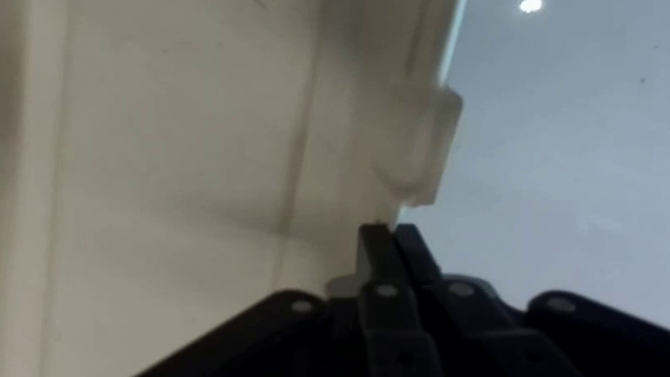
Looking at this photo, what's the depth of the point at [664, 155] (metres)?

0.314 metres.

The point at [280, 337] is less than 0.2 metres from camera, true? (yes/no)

Yes.

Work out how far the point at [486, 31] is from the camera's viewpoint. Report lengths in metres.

0.280 metres.

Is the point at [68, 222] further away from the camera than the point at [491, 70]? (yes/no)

No.

